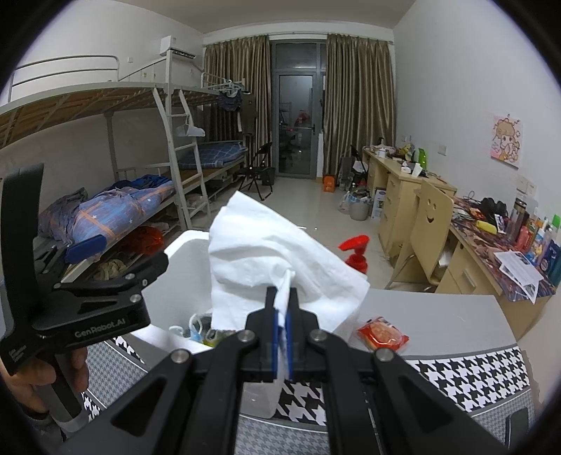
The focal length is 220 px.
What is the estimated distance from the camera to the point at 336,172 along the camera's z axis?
3.437 meters

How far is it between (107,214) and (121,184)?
114.5 cm

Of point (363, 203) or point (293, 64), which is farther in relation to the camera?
point (293, 64)

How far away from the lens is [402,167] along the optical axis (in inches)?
61.78

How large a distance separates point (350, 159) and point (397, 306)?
117.51 inches

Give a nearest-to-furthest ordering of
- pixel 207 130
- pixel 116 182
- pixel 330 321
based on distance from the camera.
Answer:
pixel 330 321, pixel 116 182, pixel 207 130

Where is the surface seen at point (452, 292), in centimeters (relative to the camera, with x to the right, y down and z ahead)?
(73.0, 23.0, 67.8)

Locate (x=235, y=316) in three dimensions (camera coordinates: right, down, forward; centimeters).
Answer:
(-3.0, 5.1, 13.1)

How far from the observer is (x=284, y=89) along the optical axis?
3113 millimetres

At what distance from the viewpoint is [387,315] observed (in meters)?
0.354

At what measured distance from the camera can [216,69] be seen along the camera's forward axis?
2.887 metres

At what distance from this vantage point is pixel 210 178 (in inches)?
98.28

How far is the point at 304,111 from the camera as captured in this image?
10.679 feet

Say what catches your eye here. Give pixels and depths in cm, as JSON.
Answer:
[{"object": "white tissue", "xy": [281, 251], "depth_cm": 12.2}]

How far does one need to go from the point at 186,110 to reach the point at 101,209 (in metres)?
1.224

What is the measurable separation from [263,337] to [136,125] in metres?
3.072

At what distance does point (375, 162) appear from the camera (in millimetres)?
2326

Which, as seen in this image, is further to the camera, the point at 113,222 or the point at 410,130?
the point at 410,130
